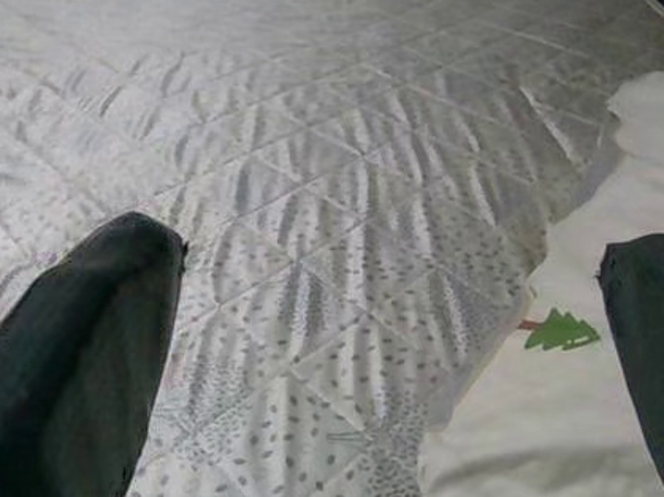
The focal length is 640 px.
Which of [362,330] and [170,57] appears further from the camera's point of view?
[170,57]

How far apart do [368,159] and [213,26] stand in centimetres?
45.7

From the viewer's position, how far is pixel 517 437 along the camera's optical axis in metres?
0.413

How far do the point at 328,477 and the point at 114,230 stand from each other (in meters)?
0.430

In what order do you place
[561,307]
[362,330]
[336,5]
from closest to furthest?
[561,307] → [362,330] → [336,5]

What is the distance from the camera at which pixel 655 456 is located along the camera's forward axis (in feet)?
0.299

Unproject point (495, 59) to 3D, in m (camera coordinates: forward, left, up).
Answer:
(0.980, -0.252, 0.292)

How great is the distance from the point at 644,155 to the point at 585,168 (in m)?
0.214

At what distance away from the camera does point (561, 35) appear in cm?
103.9

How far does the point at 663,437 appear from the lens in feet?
0.290

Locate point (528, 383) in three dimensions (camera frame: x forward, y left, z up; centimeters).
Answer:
(42.8, -13.0, -8.9)

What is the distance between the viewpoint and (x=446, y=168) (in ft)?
2.524

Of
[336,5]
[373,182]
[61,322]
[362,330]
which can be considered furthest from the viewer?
[336,5]

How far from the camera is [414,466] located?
48.9 cm

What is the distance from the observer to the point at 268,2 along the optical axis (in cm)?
114.2

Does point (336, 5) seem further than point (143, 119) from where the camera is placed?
Yes

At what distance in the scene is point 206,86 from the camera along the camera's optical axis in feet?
3.008

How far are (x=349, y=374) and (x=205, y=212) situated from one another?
265 mm

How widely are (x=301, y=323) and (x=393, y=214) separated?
0.602 feet

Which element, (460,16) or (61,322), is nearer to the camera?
(61,322)

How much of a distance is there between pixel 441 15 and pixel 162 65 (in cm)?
48.4

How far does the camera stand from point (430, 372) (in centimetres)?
55.2

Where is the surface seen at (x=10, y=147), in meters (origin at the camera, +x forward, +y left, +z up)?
(0.805, 0.404, 0.126)
